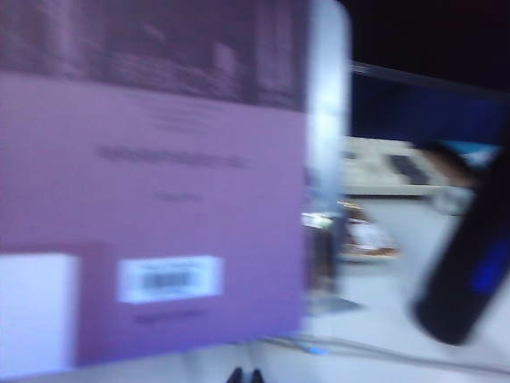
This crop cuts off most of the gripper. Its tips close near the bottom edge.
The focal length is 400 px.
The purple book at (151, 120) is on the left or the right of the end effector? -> Left.
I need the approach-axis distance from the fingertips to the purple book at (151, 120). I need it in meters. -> Approximately 0.107 meters.
